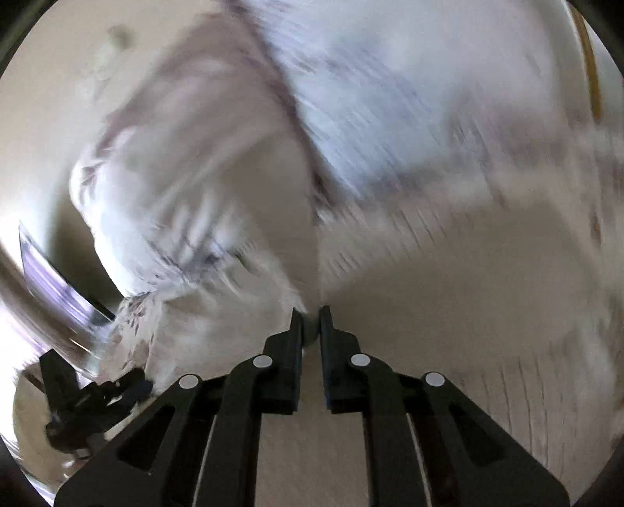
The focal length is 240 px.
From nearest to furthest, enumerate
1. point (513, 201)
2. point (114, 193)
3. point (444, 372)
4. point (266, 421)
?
point (444, 372) < point (266, 421) < point (513, 201) < point (114, 193)

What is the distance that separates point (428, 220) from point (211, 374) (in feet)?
0.958

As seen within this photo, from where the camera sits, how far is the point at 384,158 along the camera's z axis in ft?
0.814

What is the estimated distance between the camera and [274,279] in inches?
11.00

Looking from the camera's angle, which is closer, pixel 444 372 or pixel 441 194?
pixel 444 372

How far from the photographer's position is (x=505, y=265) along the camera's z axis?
0.533ft

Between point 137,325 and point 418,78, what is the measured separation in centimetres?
60.3

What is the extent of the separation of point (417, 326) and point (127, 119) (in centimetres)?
41.0

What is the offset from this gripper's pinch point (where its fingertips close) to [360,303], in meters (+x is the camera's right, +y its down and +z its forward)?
(0.043, 0.009, 0.081)

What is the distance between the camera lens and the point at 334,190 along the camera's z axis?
298 mm

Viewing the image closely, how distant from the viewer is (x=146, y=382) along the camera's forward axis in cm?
23.9

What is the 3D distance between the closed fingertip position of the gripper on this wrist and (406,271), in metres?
0.118

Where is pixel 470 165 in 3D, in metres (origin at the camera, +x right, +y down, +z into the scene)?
(0.201, -0.110, 0.241)

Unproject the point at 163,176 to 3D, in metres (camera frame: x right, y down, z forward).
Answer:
(-0.187, -0.096, 0.252)

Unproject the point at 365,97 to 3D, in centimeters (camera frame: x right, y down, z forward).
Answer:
(5.6, -16.2, 20.9)

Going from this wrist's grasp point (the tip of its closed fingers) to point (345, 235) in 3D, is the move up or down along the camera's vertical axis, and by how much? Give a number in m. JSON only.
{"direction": "up", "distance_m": 0.056}

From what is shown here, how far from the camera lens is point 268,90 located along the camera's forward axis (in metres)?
0.241

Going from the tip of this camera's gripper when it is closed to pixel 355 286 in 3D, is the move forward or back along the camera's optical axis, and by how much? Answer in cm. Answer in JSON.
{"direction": "forward", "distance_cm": 9.5}

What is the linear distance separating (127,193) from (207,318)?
0.210 metres

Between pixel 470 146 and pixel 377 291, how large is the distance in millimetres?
203

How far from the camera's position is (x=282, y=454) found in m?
0.141

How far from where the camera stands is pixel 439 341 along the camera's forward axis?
0.503ft

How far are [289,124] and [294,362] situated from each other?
27.4 cm

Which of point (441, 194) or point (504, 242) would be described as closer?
point (504, 242)

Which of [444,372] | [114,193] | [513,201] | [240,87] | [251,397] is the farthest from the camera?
[114,193]

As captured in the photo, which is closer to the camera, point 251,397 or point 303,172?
point 251,397

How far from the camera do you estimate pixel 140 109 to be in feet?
0.693
